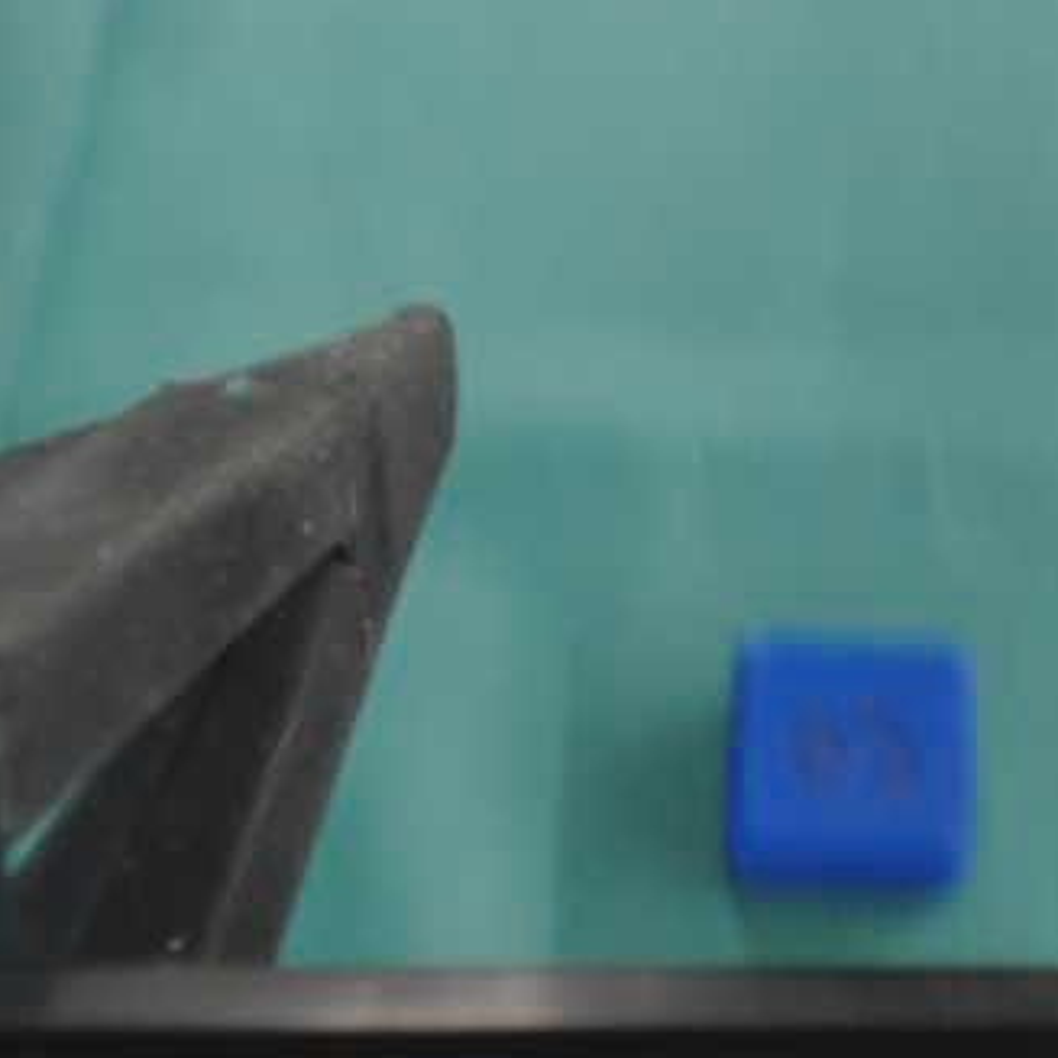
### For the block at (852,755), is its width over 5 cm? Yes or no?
no

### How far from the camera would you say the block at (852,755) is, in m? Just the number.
0.321

